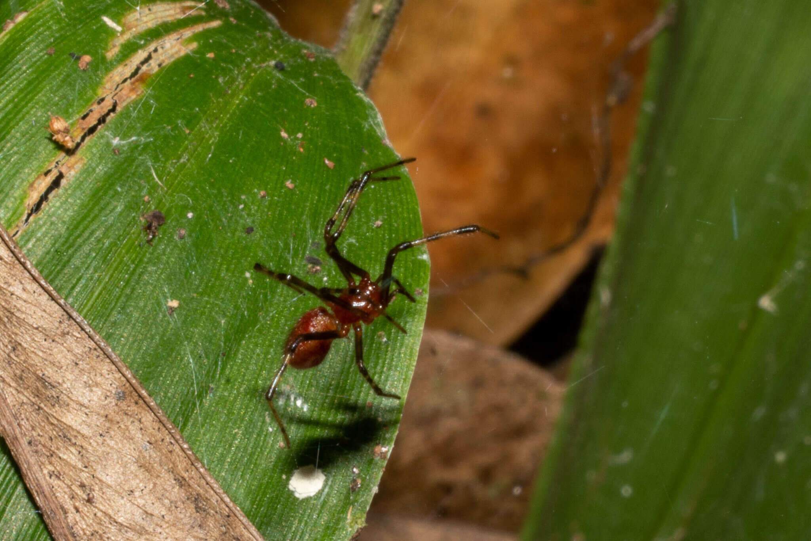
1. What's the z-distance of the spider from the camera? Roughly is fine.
0.03 m
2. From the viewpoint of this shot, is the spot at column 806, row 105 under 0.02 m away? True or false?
false
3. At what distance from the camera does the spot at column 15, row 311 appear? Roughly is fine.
0.02 m
